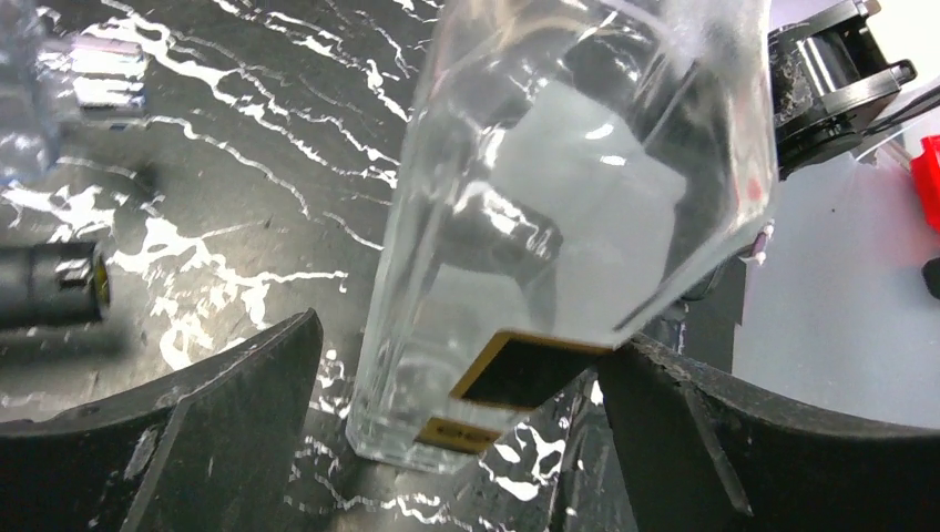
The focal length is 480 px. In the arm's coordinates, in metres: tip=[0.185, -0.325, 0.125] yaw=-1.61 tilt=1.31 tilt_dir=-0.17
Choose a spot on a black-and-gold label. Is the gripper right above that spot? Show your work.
Black-and-gold label: pixel (513, 376)
Going straight down, the gripper lands at: (357, 382)
Offset right in the picture ≈ 0.004 m
Offset up in the picture ≈ -0.019 m
Picture right, in the arm's axes = (cos(yaw), sin(yaw)) = (cos(-1.61), sin(-1.61)) = (-0.039, -0.999)
Picture up, in the arm's axes = (-sin(yaw), cos(yaw)) = (0.999, -0.039)
Move = offset right · picture right + offset up · picture up = 0.004 · (-0.039, -0.999) + (-0.019) · (0.999, -0.039) = (-0.019, -0.003) m
New position = tip + move = (0.185, -0.325) + (-0.019, -0.003) = (0.166, -0.328) m
Distance to move = √((-0.019)² + (-0.003)²) = 0.019 m
Lined up (within 0.02 m)? 0.019 < 0.02, so yes
